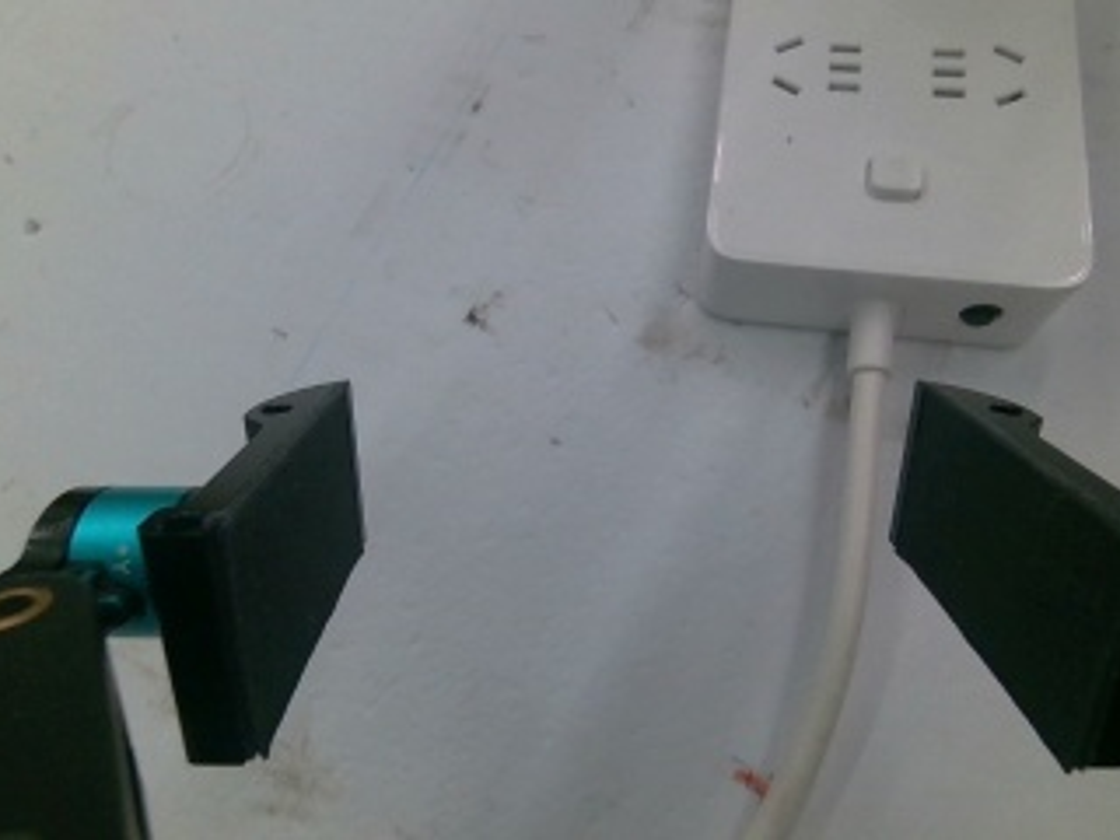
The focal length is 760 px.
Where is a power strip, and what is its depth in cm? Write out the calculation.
Location: (901, 194)
Opposite edges: (715, 173), (1086, 173)
Apparent span = 1086 - 715 = 371 px
Real span ≈ 8.6 cm
Distance = focal length · real span / apparent span = 760 · 8.6 / 371 = 17.6 cm
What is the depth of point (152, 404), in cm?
21.8
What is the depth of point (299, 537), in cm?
8.6
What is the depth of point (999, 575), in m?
0.086
